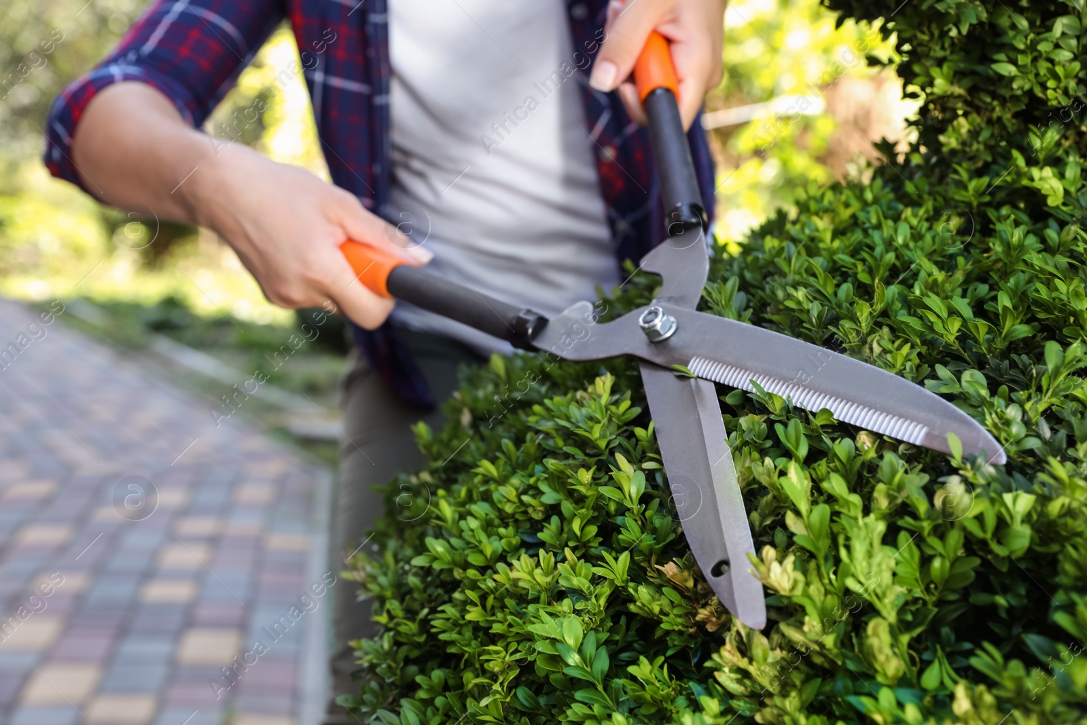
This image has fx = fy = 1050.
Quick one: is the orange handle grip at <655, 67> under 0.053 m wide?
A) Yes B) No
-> A
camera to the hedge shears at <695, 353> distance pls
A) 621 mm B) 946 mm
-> A
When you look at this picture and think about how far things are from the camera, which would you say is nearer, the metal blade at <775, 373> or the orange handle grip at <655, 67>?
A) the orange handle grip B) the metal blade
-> B
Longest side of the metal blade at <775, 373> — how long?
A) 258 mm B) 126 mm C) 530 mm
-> A
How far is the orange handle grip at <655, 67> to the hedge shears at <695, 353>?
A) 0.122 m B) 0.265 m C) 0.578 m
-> B
